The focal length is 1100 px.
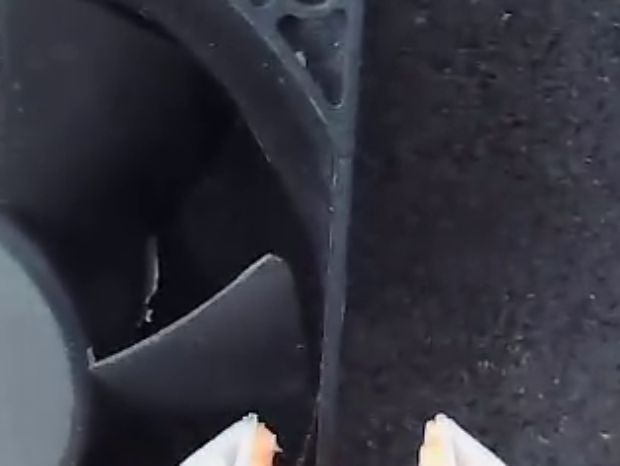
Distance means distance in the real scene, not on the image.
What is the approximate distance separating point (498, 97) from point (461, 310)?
0.089 ft

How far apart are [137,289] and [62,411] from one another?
16 millimetres

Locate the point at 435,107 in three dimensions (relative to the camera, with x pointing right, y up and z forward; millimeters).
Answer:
(15, 15, 127)

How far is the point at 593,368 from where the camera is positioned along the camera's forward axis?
0.14 metres

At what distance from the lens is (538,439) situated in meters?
0.14

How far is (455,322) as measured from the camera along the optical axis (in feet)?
0.44

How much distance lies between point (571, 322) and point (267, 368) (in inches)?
1.71

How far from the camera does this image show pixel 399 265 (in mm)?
133

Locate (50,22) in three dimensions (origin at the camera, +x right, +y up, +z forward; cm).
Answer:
(-2.5, 2.0, 9.9)

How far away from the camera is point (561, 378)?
13.7 centimetres

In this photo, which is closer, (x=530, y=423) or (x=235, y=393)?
(x=235, y=393)

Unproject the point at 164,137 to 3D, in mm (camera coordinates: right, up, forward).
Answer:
(-15, 10, 110)

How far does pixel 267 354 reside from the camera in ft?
0.37

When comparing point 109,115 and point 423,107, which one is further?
point 423,107

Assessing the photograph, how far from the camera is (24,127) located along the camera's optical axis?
10.1 cm

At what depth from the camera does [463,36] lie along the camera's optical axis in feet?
0.41

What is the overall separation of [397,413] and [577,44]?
5.2cm

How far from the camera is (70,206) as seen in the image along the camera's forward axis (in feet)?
0.35

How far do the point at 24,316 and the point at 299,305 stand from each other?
0.091ft

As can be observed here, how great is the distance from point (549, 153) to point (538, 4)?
0.059 feet
